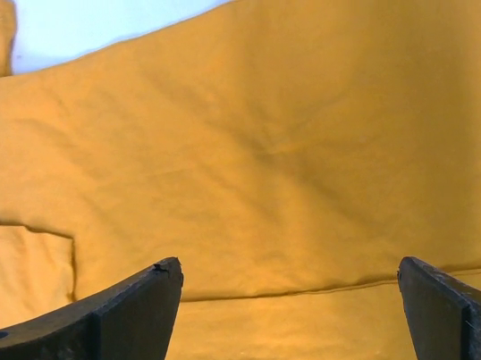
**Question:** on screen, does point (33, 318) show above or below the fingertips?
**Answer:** below

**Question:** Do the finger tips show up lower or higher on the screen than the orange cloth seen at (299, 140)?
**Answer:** lower

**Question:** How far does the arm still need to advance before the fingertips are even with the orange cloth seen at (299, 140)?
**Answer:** about 13.2 centimetres

